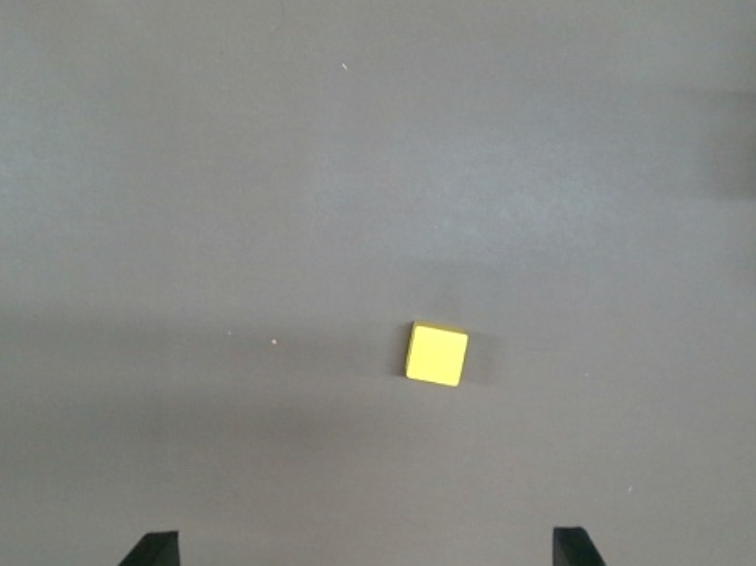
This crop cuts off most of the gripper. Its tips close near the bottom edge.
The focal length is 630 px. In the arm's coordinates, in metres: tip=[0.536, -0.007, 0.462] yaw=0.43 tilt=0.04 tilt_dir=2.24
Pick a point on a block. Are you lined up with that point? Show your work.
Block: pixel (436, 356)
Where the gripper would land: (397, 333)
Error right in the image ≈ 0.037 m
Error up in the image ≈ -0.016 m
Image right, in the arm's axes = (cos(yaw), sin(yaw)) = (cos(0.43), sin(0.43)) = (0.909, 0.417)
Image up, in the arm's axes = (-sin(yaw), cos(yaw)) = (-0.417, 0.909)
Move = error right · image right + error up · image up = 0.037 · (0.909, 0.417) + (-0.016) · (-0.417, 0.909) = (0.040, 0.001) m
Target = tip + move = (0.536, -0.007) + (0.040, 0.001) = (0.576, -0.006) m
Distance to move = √(0.040² + 0.001²) = 0.040 m
Lined up (within 0.02 m)? 0.040 ≥ 0.02, so no
